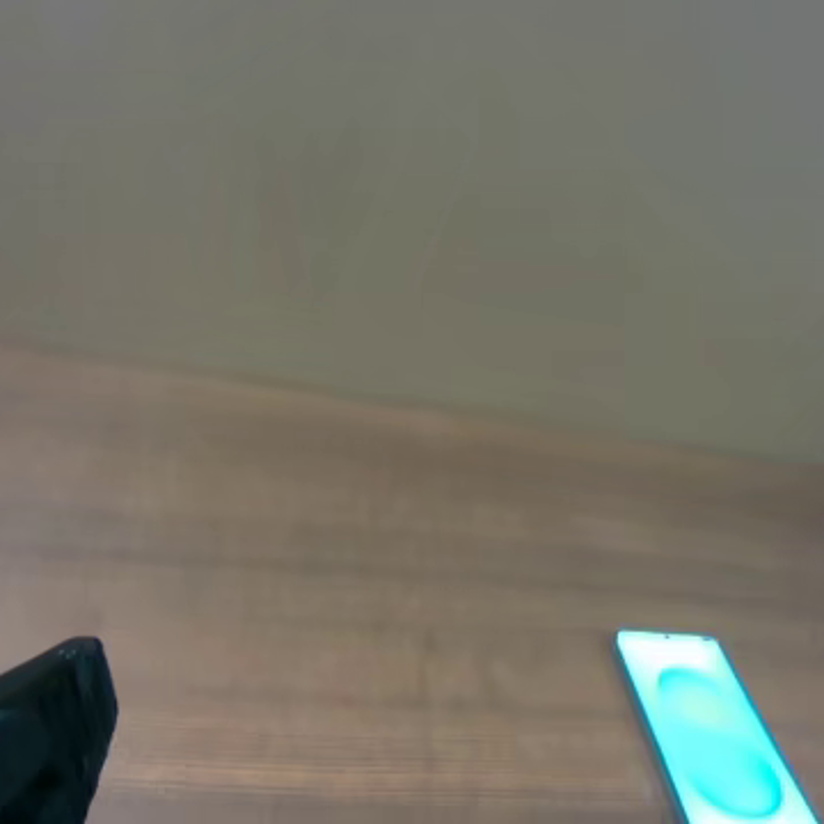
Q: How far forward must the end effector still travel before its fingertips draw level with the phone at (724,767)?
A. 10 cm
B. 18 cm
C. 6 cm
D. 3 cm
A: B. 18 cm
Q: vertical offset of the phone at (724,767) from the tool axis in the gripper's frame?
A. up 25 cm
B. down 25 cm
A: B. down 25 cm
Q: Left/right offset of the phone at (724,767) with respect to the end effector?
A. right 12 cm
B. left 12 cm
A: A. right 12 cm
